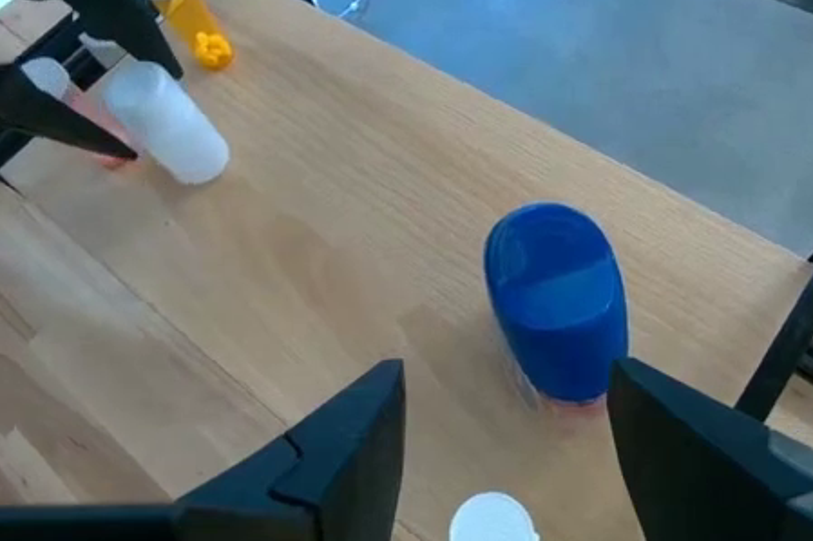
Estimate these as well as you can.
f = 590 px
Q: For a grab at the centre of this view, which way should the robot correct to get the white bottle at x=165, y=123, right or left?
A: Left.
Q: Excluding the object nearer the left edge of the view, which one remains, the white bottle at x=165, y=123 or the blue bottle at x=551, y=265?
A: The blue bottle.
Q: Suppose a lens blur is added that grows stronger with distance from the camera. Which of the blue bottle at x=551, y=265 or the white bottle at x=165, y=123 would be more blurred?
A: The white bottle.
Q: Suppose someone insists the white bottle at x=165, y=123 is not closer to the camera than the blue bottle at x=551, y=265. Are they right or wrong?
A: Right.
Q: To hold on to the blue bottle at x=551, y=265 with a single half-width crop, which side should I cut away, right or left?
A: Left.
